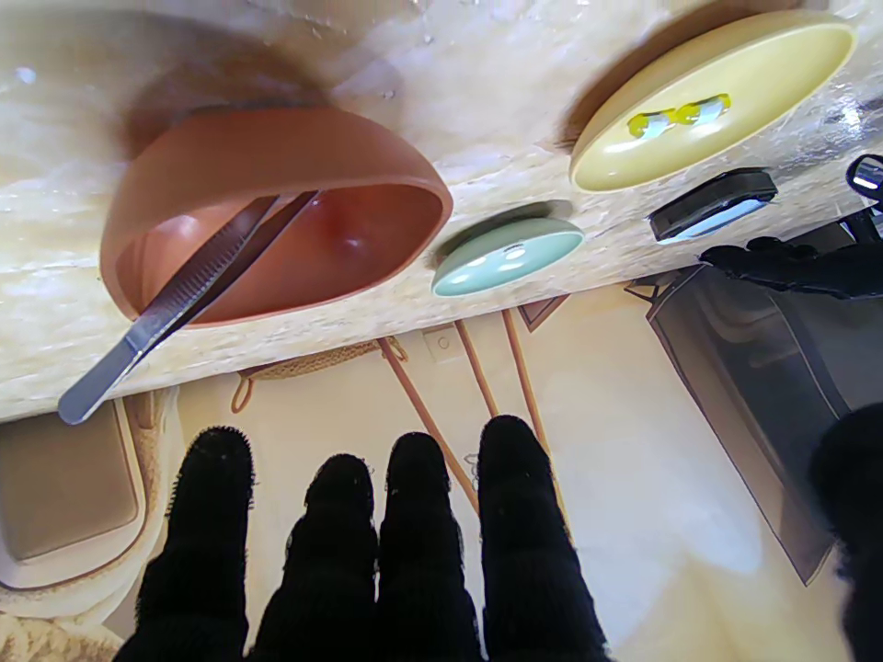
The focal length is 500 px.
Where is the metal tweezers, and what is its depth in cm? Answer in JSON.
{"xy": [242, 240], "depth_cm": 14.0}
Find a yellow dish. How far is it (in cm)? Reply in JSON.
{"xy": [798, 58], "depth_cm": 18.0}
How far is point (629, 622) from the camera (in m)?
0.529
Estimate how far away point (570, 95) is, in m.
0.178
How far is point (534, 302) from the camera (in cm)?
66.7
